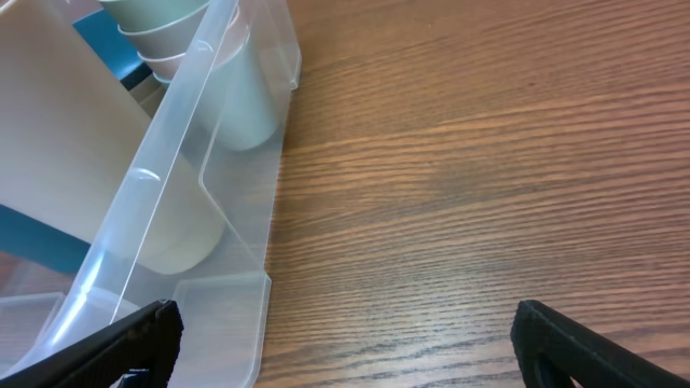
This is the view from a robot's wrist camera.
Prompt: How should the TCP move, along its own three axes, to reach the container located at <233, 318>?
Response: 64 mm left, 81 mm down, 83 mm forward

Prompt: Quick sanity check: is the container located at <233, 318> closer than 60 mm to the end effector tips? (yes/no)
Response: no

